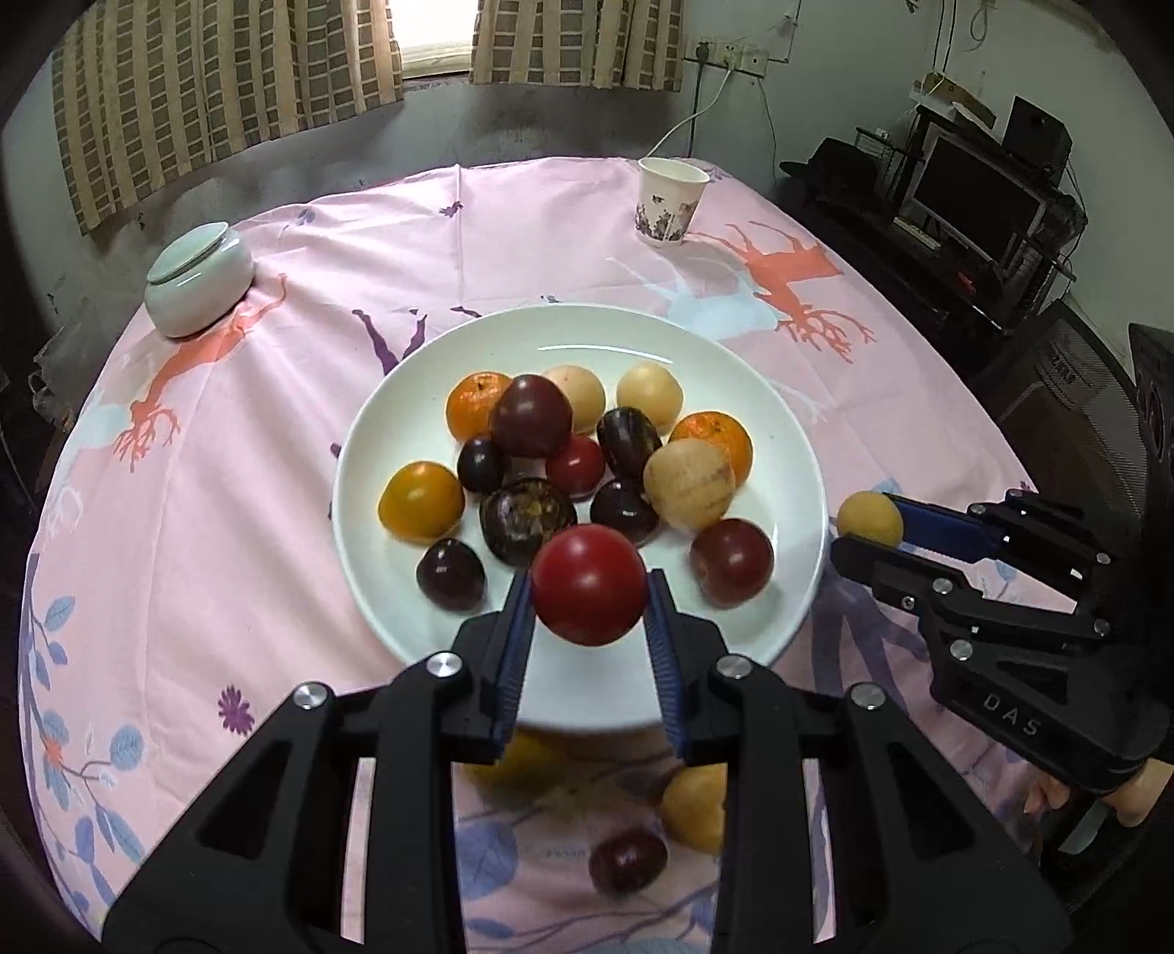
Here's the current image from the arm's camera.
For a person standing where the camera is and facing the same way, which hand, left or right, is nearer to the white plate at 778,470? right
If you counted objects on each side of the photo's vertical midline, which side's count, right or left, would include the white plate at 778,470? right
